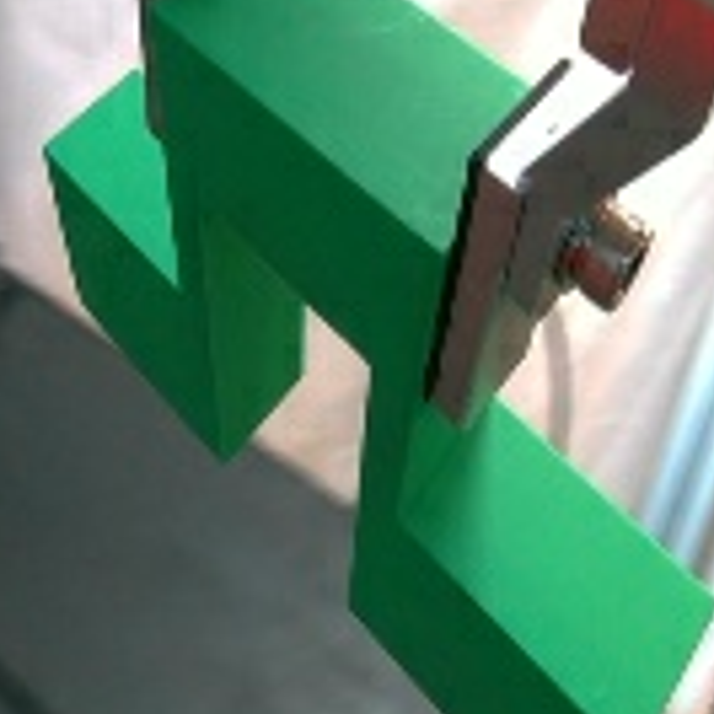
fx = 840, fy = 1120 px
What's the depth to the spot at (625, 314) in millimeters? Number only. 606
What's the range from the camera to the spot at (233, 496) in millimeters? Number only. 571
what depth is the spot at (399, 72) at
I need it in millimeters. Number only. 127
